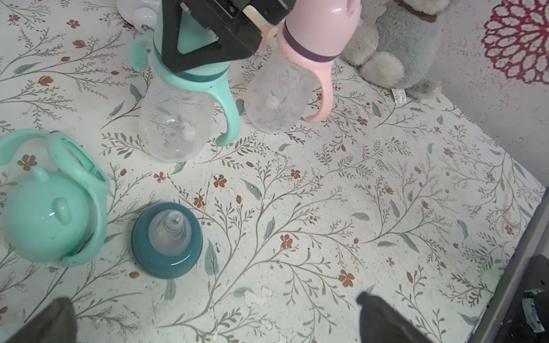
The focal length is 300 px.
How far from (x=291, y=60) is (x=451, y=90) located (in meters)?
0.489

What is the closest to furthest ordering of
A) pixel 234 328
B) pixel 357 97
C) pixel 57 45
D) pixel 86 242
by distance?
pixel 86 242 → pixel 234 328 → pixel 57 45 → pixel 357 97

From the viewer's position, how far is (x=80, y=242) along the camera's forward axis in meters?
0.221

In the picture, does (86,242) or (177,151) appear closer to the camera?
(86,242)

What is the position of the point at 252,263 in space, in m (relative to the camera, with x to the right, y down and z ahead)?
(-0.025, 0.085, 0.310)

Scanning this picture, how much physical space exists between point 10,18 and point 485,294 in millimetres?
672

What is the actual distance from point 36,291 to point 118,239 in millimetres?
70

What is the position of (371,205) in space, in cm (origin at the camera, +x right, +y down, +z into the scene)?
(12.1, 3.9, 42.0)

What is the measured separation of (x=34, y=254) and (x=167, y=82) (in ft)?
0.514

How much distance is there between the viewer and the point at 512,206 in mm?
552

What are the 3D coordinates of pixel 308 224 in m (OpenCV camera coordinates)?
(0.035, 0.055, 0.361)

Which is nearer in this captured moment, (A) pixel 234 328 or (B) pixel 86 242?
(B) pixel 86 242

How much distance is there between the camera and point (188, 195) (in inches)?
12.28

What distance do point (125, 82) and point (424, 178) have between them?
1.463 ft

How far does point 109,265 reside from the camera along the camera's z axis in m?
0.250

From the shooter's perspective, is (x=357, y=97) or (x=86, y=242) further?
(x=357, y=97)

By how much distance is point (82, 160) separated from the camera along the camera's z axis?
10.33 inches

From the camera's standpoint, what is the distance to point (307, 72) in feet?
1.070

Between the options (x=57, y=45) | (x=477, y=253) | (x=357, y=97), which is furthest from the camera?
(x=357, y=97)

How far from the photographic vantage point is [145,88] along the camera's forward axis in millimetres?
350

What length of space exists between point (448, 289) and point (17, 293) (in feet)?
1.463

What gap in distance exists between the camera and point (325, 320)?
0.317 meters

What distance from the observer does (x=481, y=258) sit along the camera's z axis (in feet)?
1.506
